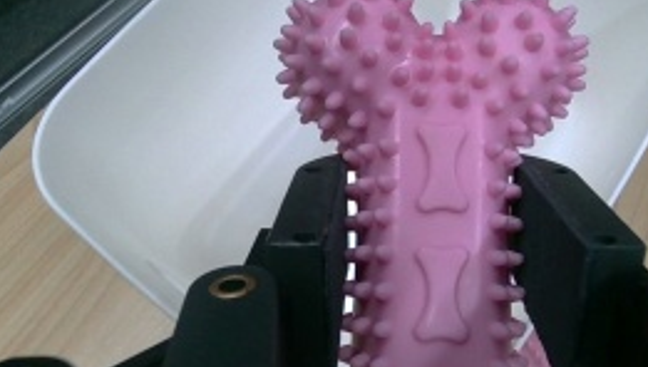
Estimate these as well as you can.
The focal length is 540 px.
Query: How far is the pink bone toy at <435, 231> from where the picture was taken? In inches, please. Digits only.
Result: 3.0
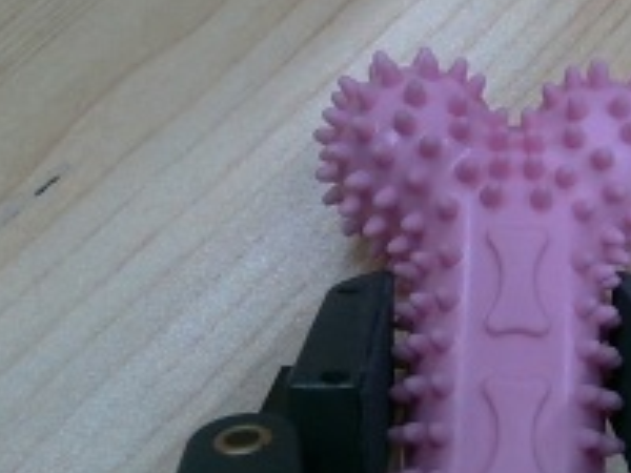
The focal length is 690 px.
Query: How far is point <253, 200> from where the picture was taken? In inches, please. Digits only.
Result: 5.1
